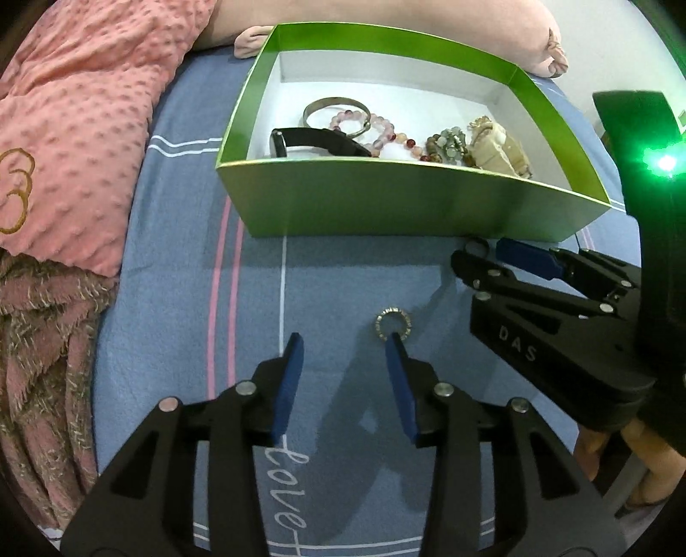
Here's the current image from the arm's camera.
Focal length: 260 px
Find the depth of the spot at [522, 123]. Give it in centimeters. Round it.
21
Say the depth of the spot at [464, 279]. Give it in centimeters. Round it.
15
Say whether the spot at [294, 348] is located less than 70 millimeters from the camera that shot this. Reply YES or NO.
NO
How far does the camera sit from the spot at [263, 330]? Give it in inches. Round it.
6
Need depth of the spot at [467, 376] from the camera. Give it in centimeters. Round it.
15
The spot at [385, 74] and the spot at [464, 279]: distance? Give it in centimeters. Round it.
24
